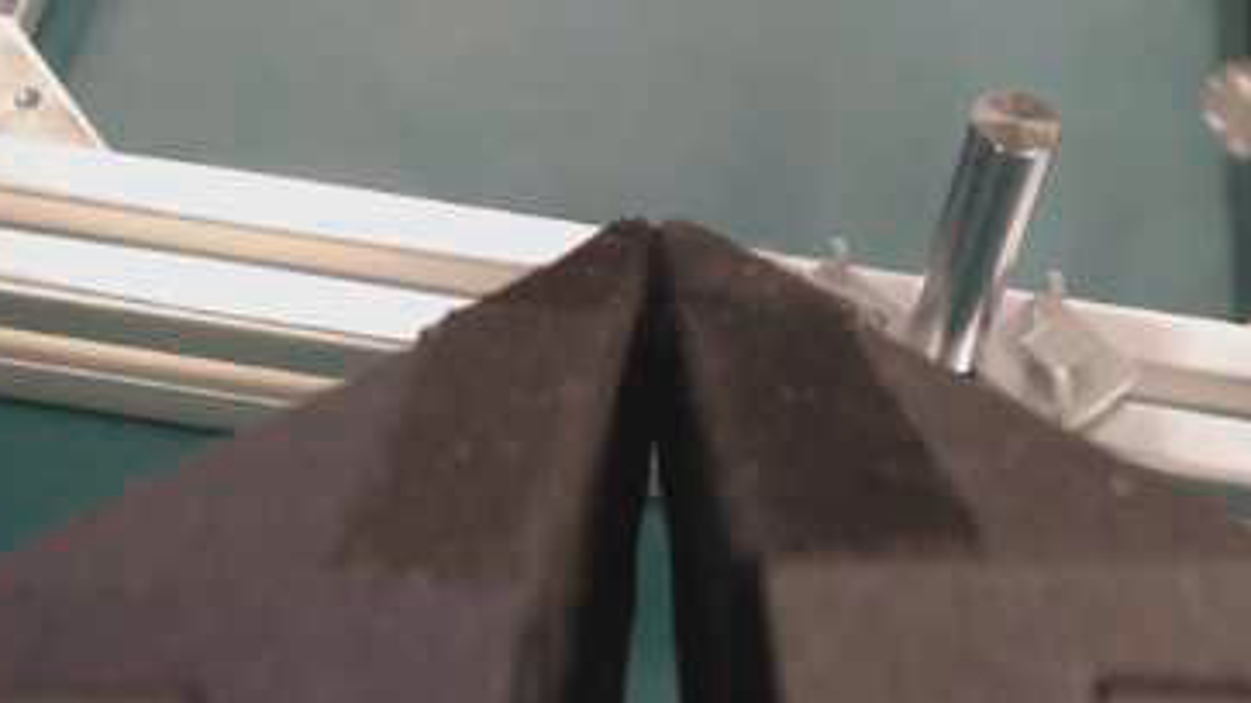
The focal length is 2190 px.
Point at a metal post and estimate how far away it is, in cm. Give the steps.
Position in the image: (1014, 132)
Endpoints: (942, 217), (1020, 243)
Size in pixels = √((1020 - 942)² + (243 - 217)²) = 82 px
Physical size ≈ 1.2 cm
Depth = focal length · physical size / size in pixels = 2190 · 1.2 / 82 = 32.0 cm
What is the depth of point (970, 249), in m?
0.316
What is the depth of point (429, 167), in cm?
38.9
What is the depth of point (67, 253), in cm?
33.8
